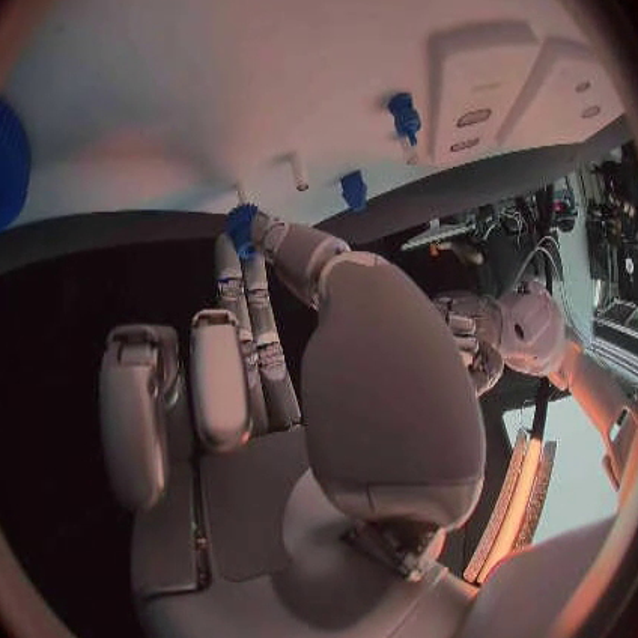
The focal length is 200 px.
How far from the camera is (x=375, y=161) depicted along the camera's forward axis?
14.0 cm

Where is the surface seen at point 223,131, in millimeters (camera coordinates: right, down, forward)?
(-42, -69, 71)

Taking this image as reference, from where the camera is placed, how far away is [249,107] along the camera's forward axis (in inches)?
2.53

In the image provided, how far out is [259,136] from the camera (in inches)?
3.26

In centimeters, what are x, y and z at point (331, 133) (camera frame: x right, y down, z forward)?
(0.9, -8.5, 9.8)

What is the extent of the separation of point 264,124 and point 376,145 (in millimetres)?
81

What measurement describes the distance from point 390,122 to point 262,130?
0.076 meters

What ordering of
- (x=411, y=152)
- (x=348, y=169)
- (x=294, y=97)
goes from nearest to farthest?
(x=294, y=97) → (x=411, y=152) → (x=348, y=169)

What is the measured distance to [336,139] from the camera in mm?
104

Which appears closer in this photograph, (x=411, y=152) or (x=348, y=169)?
(x=411, y=152)

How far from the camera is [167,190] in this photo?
8.8 centimetres

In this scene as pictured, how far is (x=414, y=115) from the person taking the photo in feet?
0.255

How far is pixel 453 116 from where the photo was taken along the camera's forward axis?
0.267 ft

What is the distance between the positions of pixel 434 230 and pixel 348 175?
1538 mm

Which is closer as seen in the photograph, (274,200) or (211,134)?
(211,134)

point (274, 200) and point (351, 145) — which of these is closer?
point (351, 145)

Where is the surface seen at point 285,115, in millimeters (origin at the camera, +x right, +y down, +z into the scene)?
(-14, -76, 75)

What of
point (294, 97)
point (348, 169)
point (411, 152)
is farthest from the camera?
point (348, 169)

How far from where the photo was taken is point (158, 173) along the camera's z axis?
7.3 centimetres

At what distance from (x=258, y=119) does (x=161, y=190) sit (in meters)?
0.065

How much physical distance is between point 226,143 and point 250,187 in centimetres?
4.8

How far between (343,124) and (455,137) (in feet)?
0.275

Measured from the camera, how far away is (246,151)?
9.0cm
